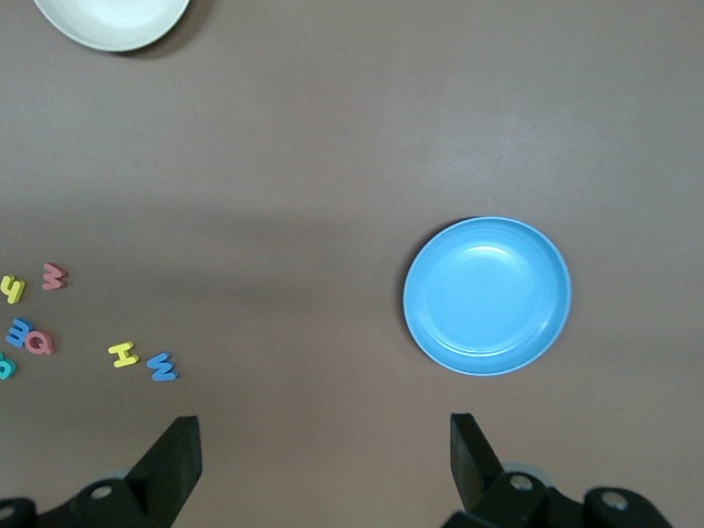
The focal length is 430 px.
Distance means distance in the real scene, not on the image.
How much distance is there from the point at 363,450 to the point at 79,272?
17.57 inches

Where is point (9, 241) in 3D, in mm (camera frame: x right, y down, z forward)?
(-450, -32, 550)

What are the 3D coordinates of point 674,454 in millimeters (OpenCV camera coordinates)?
(424, 250, 558)

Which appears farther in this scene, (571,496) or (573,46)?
(571,496)

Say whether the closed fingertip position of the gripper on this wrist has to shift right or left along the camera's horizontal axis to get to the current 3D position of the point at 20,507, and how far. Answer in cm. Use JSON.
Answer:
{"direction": "left", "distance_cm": 6.5}

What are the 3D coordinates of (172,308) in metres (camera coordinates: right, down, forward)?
(-0.239, 0.056, 0.556)

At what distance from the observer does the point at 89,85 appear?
0.510 meters

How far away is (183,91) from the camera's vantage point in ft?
1.660

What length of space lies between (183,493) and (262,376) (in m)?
0.445

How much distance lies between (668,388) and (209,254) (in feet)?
2.010

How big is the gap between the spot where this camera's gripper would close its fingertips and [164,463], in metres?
0.061

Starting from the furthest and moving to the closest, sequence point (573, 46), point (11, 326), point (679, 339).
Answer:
1. point (11, 326)
2. point (679, 339)
3. point (573, 46)

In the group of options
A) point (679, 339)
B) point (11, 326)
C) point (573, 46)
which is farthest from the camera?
point (11, 326)

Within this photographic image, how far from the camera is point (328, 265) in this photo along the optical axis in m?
0.535

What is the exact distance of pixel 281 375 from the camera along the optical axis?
22.27 inches

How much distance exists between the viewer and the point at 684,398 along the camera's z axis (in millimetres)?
543

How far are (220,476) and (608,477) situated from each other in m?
0.534

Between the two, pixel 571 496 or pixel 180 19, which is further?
pixel 571 496

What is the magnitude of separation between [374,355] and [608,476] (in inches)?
14.15

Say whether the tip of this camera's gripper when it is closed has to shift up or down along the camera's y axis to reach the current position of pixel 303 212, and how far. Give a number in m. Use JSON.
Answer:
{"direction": "up", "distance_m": 0.125}

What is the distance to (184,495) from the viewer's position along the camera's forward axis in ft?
0.433

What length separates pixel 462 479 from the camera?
5.26 inches

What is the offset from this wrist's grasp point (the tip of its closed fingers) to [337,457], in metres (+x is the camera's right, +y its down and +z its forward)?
(-0.013, 0.204, 0.420)

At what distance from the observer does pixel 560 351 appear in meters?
0.540

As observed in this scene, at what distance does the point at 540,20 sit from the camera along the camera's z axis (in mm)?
472

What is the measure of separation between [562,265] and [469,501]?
434 millimetres

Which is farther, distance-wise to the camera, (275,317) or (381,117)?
(275,317)
